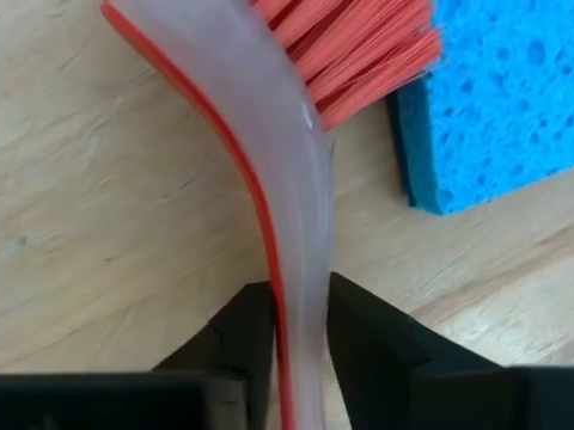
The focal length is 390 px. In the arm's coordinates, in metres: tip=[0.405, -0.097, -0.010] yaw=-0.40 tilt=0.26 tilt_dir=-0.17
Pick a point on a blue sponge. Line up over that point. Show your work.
Blue sponge: at (520, 109)
Going straight down, the gripper lands at: (292, 286)
Gap right in the image: about 0.043 m
Gap up in the image: about 0.049 m
Image right, in the arm's axes = (cos(yaw), sin(yaw)) = (cos(-0.40), sin(-0.40)) = (0.921, -0.389)
Image up, in the arm's axes = (-sin(yaw), cos(yaw)) = (0.389, 0.921)
Move = gap right * image right + gap up * image up = 0.043 * (0.921, -0.389) + 0.049 * (0.389, 0.921) = (0.059, 0.028) m
Target = tip + move = (0.405, -0.097) + (0.059, 0.028) = (0.464, -0.069) m
Length of the move = sqrt(0.059^2 + 0.028^2) = 0.065 m
Lined up before moving (within 0.02 m)? 0.065 >= 0.02, so no
